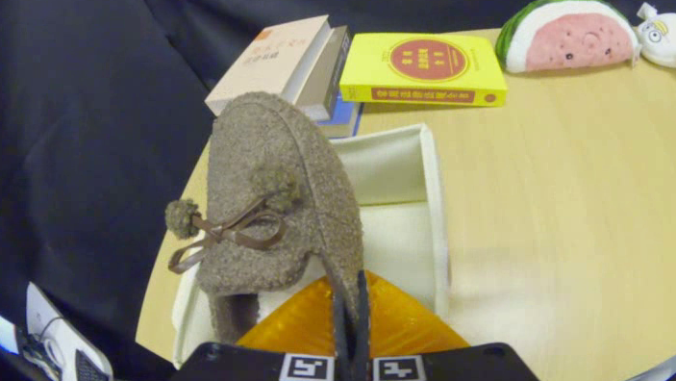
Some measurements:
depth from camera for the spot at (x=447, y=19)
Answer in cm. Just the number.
63.1
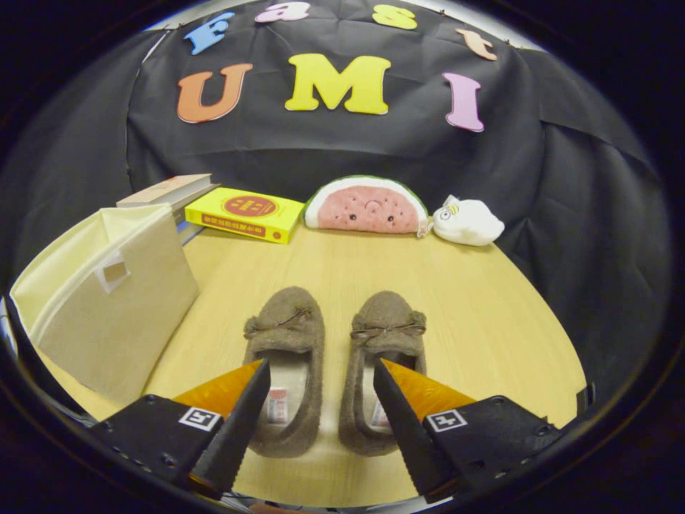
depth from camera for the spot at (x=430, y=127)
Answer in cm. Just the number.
64.7
